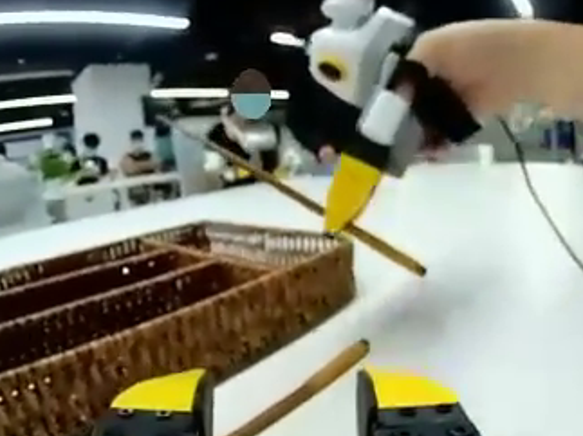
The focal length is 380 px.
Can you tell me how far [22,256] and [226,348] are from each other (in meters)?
0.567

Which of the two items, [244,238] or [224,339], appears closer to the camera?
[224,339]

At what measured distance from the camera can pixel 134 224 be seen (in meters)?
0.800

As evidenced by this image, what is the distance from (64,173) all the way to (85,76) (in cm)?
178.1

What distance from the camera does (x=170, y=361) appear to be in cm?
19.7

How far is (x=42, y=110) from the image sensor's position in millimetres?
3811

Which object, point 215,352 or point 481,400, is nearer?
point 481,400

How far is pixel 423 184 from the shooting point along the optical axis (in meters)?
1.032

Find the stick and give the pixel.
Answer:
[388, 251]

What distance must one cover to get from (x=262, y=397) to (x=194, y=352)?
0.048 m

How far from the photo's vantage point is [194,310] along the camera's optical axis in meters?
0.209

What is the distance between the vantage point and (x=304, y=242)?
38.2cm

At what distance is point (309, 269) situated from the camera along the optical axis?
285 millimetres

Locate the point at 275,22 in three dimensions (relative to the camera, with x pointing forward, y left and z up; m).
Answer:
(3.748, 0.148, 2.104)

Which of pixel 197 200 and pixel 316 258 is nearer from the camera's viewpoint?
pixel 316 258

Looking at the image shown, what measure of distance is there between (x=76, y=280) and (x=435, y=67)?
0.342 metres

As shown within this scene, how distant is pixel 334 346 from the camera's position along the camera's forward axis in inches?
9.92

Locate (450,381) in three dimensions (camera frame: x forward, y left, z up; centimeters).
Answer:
(19.4, -9.3, -9.4)
